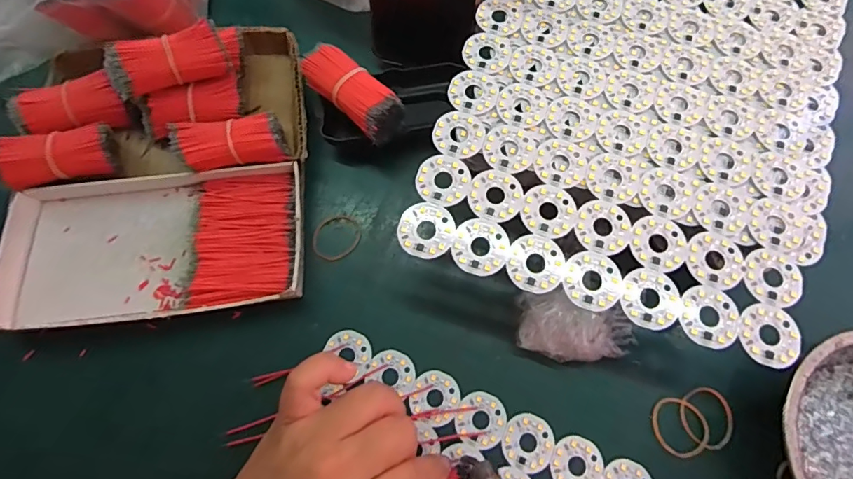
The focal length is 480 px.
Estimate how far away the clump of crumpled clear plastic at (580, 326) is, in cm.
30.0
